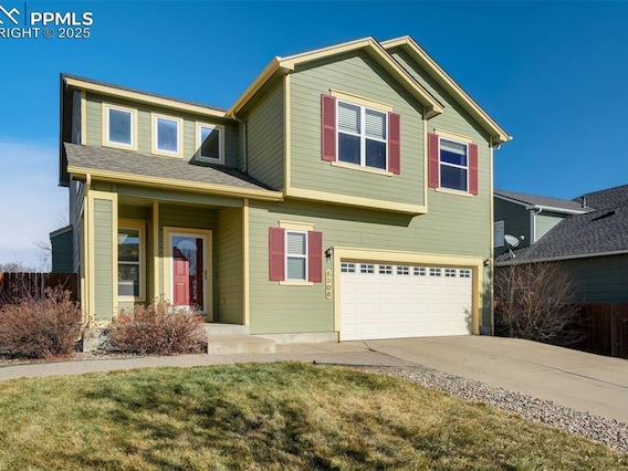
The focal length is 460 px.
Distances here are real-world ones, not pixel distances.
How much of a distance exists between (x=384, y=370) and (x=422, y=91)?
27.0 ft

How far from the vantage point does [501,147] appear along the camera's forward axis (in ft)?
51.5

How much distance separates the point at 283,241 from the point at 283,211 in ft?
2.49

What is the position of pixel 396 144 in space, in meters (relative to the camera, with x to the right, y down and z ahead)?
(2.27, -2.52, 12.69)

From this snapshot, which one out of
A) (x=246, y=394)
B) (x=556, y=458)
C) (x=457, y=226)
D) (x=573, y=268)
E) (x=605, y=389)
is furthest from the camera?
(x=573, y=268)

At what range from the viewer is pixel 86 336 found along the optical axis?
861cm

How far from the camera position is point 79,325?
8.58 meters

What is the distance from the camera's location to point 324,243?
11.9m

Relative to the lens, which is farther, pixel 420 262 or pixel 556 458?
pixel 420 262

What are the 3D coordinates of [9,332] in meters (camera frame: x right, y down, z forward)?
(-5.42, 1.72, 8.11)

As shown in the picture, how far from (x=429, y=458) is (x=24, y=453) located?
12.2 feet

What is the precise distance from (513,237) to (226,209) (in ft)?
48.2

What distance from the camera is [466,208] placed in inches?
573

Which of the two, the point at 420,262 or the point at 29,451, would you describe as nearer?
the point at 29,451

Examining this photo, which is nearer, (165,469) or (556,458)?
(165,469)

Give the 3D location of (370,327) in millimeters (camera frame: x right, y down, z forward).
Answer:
(1555, 2524, 12583)

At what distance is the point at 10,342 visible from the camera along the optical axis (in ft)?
26.7

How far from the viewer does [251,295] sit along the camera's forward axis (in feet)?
35.4

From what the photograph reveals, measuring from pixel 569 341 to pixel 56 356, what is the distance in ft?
45.9

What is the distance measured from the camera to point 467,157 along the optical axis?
1474 cm

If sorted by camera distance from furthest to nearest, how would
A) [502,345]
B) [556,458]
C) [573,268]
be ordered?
[573,268] → [502,345] → [556,458]

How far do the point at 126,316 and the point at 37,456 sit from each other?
5.35m

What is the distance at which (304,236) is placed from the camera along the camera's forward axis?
1174 cm
